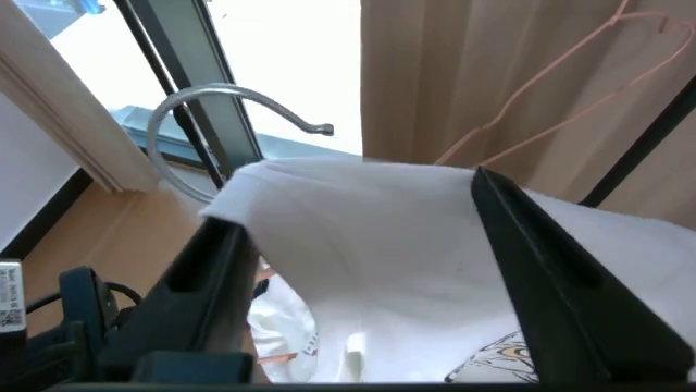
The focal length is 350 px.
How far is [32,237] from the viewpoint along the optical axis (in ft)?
4.407

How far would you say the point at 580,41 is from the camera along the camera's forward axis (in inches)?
20.04

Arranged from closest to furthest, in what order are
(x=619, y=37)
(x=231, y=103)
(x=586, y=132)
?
(x=619, y=37), (x=586, y=132), (x=231, y=103)

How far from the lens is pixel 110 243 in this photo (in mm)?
1389

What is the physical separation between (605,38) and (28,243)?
1.849 m

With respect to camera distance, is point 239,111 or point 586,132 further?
point 239,111

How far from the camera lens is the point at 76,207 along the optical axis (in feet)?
4.877

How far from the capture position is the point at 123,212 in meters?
1.474

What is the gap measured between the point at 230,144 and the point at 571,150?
3.735 feet

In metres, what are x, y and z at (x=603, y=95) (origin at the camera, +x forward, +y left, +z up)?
(0.546, -0.416, 0.158)

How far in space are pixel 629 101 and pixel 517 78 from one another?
17.0cm

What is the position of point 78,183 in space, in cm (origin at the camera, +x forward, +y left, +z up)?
(148.5, 112.8, 4.6)

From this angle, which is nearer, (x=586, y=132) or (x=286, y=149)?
(x=586, y=132)

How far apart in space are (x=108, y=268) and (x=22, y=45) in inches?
36.20

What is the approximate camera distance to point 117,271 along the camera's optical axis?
132.3cm

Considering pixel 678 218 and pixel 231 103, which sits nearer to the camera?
pixel 678 218

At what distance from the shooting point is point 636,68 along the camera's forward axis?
1.636 ft

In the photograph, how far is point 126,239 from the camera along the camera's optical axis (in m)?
1.402

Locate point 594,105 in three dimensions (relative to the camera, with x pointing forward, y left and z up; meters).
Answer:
(0.563, -0.414, 0.146)

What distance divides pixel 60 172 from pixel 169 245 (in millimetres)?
541

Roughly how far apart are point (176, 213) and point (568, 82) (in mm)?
1428

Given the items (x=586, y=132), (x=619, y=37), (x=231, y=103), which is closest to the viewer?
(x=619, y=37)

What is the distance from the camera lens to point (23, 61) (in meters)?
0.706
